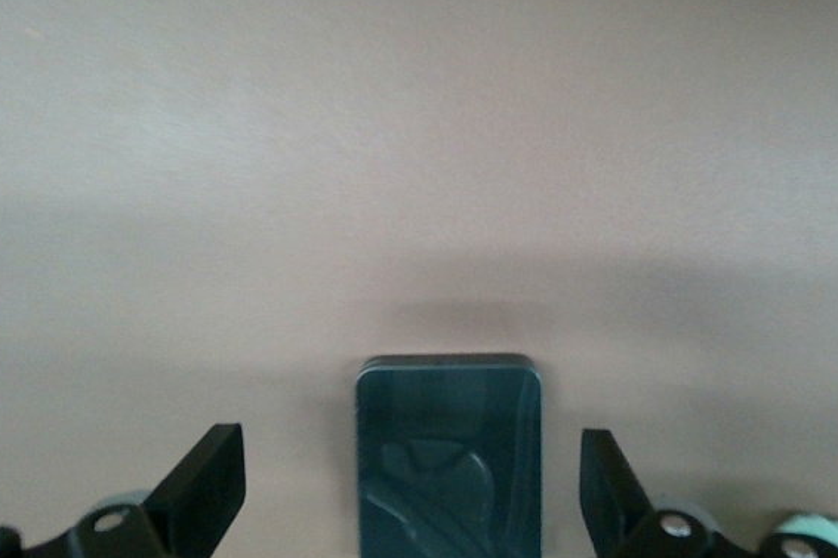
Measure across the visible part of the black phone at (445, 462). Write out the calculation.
Real span ≈ 7.0 cm
Edges: (357, 462), (541, 462)
Span in the image = 541 - 357 = 184 px
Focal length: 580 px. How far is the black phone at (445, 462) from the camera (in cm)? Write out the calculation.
Depth = focal length × real span / span in the image = 580 × 7.0 / 184 = 22.1 cm
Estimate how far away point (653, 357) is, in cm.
23.4
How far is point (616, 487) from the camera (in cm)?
11.8
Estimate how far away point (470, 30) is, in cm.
22.6
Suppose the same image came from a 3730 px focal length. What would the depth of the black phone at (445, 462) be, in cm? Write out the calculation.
Depth = focal length × real span / span in the image = 3730 × 7.0 / 184 = 141.9 cm
